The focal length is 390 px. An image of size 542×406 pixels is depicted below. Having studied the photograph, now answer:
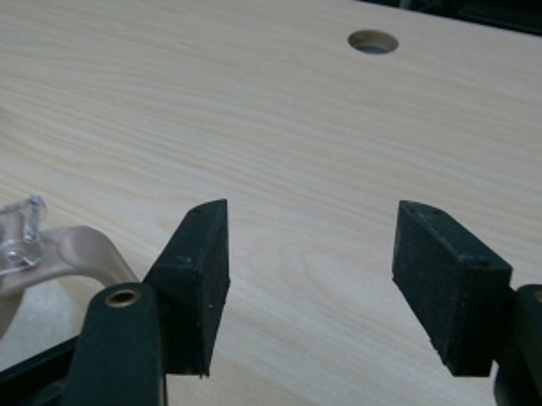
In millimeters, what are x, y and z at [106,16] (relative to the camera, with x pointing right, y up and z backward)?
(-177, 200, -420)

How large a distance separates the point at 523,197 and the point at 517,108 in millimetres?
102

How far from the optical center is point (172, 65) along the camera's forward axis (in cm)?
35.6

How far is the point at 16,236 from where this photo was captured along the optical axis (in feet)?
0.314

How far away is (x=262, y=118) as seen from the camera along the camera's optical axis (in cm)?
30.4

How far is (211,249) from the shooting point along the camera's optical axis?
0.264ft

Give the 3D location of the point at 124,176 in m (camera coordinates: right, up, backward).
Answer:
(-0.100, 0.018, -0.266)

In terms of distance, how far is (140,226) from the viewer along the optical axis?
0.239m

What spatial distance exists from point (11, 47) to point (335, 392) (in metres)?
0.422

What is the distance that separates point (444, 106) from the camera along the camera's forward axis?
312 millimetres

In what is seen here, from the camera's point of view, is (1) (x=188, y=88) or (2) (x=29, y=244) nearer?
(2) (x=29, y=244)

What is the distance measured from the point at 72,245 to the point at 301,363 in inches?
4.80

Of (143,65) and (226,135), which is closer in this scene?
(226,135)

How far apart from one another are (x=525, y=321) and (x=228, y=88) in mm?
303

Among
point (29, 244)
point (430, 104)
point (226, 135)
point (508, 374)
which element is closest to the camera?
point (508, 374)

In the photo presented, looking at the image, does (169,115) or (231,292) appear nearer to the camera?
(231,292)

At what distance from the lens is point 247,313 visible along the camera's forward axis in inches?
7.93

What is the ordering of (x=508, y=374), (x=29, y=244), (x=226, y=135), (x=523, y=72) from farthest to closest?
(x=523, y=72) → (x=226, y=135) → (x=29, y=244) → (x=508, y=374)

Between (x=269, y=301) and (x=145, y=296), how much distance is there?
14.4 cm

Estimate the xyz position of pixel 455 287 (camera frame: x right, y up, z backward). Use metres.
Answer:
(0.035, -0.016, -0.072)

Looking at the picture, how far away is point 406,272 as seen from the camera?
9.3 centimetres

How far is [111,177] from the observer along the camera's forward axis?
266mm

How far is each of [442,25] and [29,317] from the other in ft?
1.437
